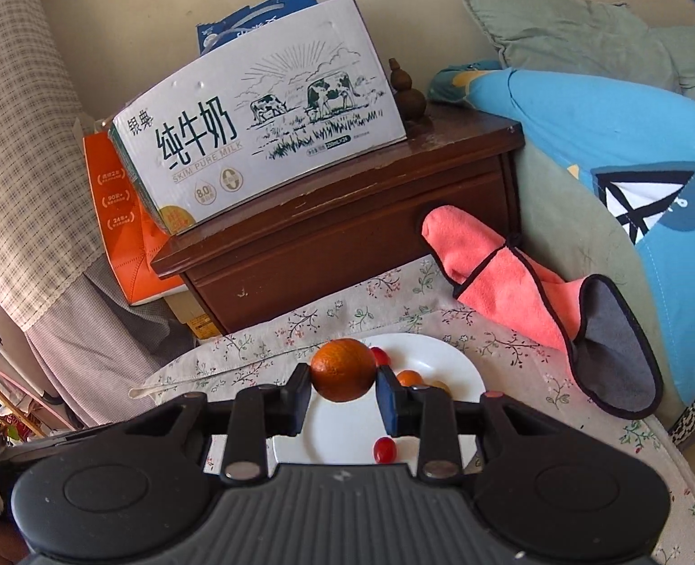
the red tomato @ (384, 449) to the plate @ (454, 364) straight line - 111 mm
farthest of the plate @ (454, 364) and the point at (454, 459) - the plate @ (454, 364)
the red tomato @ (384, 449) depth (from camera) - 249 mm
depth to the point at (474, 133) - 338 mm
